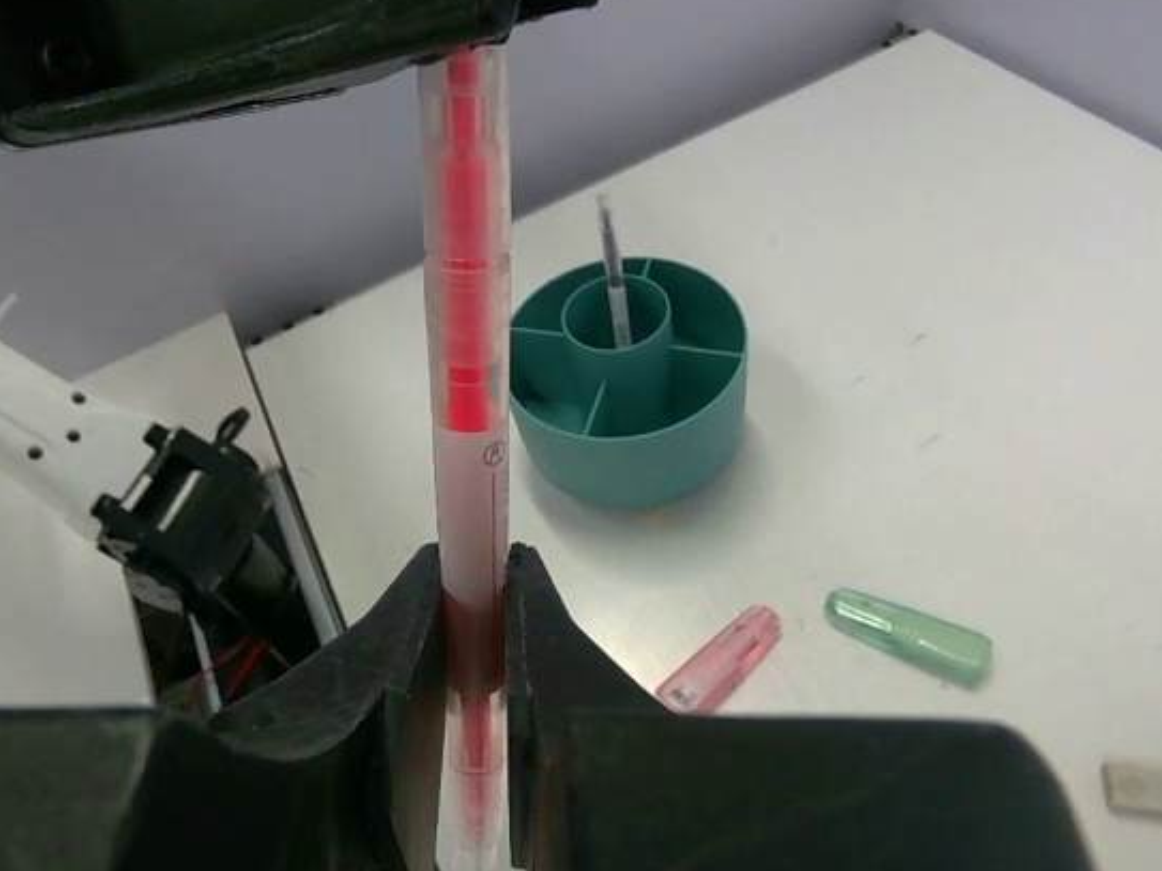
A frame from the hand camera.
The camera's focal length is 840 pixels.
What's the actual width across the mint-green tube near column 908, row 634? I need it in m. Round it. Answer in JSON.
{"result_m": 0.03}
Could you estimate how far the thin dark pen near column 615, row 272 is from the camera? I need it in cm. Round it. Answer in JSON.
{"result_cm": 49}
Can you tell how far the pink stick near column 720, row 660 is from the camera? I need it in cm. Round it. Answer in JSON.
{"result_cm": 46}
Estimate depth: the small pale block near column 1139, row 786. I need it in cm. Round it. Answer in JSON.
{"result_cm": 39}
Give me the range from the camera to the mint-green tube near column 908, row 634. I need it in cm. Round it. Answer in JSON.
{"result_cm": 45}
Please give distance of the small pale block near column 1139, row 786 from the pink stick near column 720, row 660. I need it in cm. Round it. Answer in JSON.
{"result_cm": 20}
